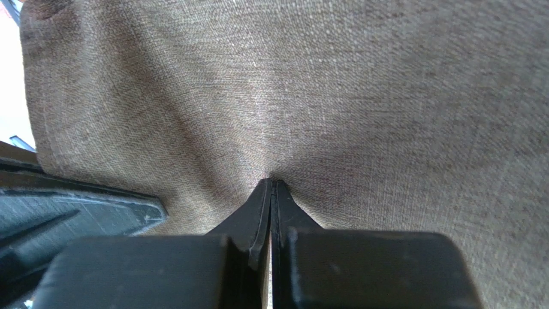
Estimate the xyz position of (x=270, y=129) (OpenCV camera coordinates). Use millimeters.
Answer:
(0, -11, 124)

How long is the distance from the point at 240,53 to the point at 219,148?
52 millimetres

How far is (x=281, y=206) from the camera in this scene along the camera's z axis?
0.339 feet

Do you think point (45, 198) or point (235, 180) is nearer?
point (45, 198)

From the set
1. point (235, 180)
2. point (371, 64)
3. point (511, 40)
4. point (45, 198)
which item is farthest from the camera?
point (235, 180)

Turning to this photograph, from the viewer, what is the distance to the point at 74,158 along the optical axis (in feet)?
0.385

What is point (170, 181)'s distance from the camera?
0.463ft

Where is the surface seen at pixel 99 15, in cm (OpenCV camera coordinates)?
(-6.8, -5.5, 10.9)

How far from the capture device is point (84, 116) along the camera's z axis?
0.386ft

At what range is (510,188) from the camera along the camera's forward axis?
84 millimetres

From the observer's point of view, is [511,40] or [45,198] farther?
[45,198]

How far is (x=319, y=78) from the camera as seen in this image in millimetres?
101

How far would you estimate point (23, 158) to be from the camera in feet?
0.378

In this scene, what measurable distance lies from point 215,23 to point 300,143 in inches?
2.33

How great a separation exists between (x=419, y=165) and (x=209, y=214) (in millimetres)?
113

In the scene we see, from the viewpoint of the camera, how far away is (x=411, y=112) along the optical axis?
0.090 metres

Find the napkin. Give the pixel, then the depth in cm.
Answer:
(360,116), 10.0 cm

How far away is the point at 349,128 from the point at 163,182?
9.4 cm
